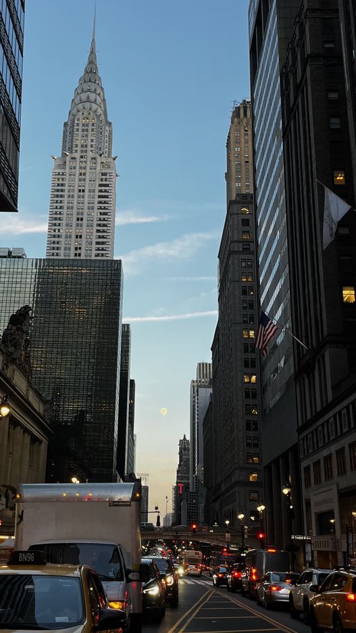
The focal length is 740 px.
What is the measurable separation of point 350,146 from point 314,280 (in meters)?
13.1

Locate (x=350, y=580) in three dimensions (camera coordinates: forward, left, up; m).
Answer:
(16.56, -3.77, -5.75)

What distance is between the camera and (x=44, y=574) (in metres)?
7.53

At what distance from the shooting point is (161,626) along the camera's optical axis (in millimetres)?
21160

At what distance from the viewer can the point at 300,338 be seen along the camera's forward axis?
75.8 meters

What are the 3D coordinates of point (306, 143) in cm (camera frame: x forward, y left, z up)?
(7413, -1293, 1742)

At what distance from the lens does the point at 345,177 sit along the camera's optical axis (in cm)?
7005

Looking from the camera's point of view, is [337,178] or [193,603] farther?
[337,178]

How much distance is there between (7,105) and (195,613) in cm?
3136

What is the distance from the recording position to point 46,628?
21.6ft

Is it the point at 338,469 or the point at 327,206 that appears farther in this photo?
the point at 338,469

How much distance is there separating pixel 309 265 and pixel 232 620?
168 feet

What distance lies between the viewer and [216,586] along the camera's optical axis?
5556cm

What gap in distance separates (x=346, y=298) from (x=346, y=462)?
1499 cm

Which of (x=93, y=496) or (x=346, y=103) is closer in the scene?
(x=93, y=496)

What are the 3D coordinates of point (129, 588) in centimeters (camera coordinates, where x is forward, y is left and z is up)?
(1334, 86, -478)

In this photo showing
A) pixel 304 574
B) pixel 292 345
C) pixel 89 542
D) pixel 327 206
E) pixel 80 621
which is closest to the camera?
pixel 80 621

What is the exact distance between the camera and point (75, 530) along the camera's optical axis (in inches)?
584

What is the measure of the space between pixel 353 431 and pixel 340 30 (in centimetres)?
4292

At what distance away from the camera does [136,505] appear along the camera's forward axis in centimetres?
1566

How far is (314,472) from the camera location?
69661 mm

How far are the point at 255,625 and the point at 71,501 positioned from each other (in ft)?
30.7

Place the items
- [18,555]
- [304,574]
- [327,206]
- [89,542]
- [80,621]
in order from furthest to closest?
[327,206], [304,574], [89,542], [18,555], [80,621]
